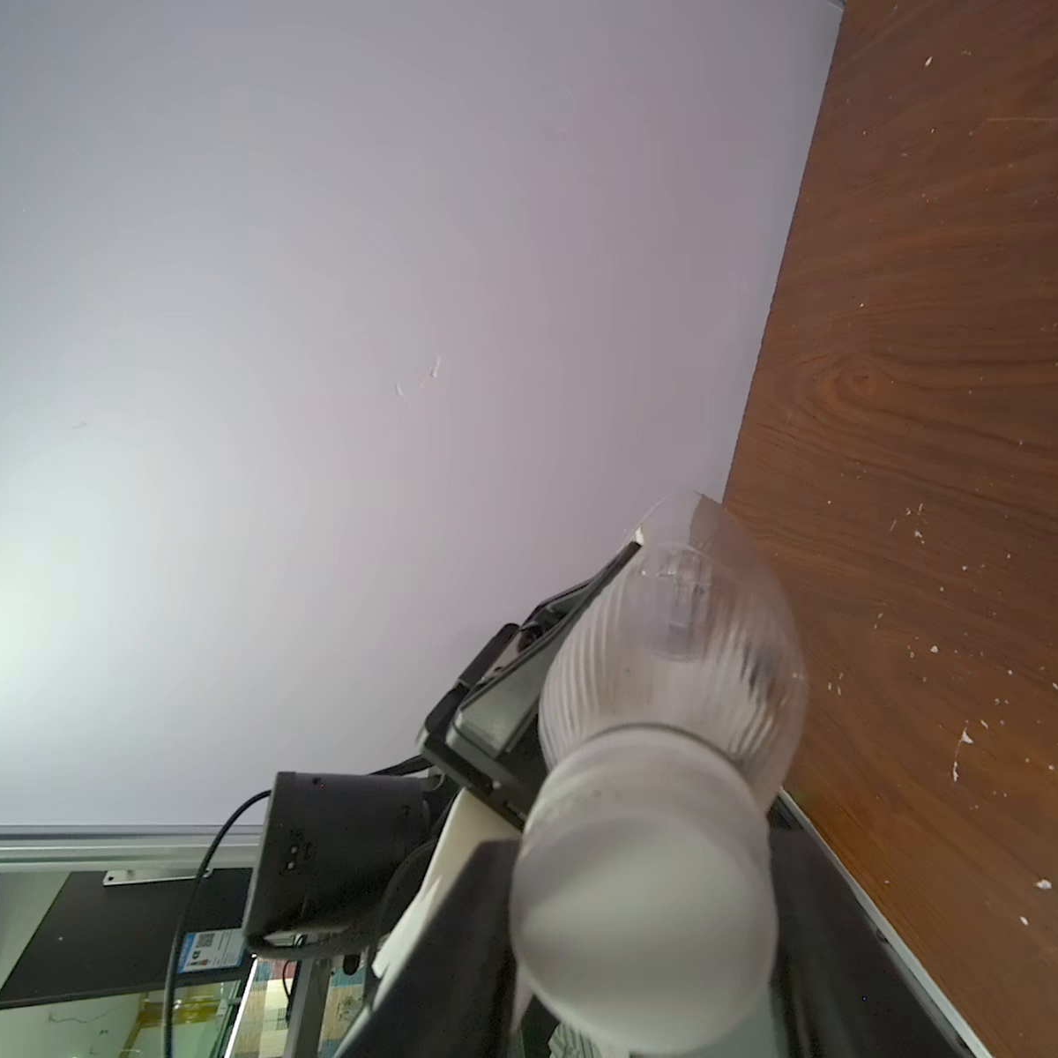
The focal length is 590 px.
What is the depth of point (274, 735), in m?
0.629
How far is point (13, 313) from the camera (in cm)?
49.0
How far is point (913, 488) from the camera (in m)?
0.423
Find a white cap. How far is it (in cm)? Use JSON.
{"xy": [643, 897], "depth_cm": 8.0}
